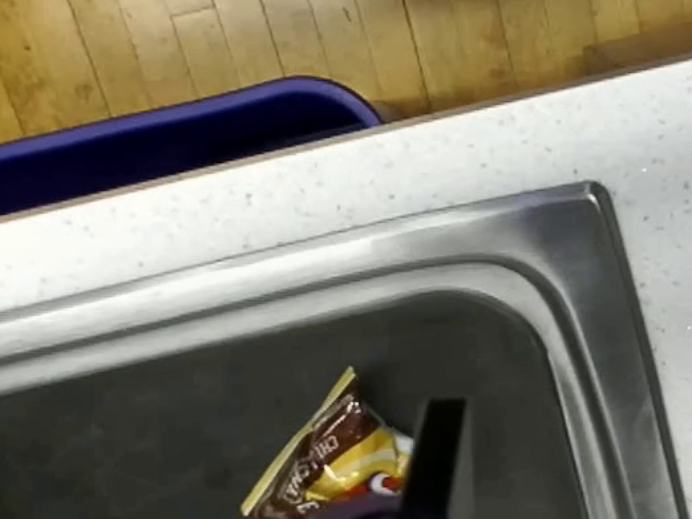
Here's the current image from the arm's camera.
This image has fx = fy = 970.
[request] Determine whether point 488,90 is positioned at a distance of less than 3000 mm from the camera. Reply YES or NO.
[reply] YES.
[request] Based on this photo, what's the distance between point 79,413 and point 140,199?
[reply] approx 229 mm
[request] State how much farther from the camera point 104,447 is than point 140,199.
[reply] 185 mm.
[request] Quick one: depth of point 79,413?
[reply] It's 652 mm away.
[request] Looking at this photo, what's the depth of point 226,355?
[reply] That's 621 mm.
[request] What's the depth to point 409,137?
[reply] 455 mm or so.
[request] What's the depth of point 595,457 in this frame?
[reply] It's roughly 479 mm from the lens.
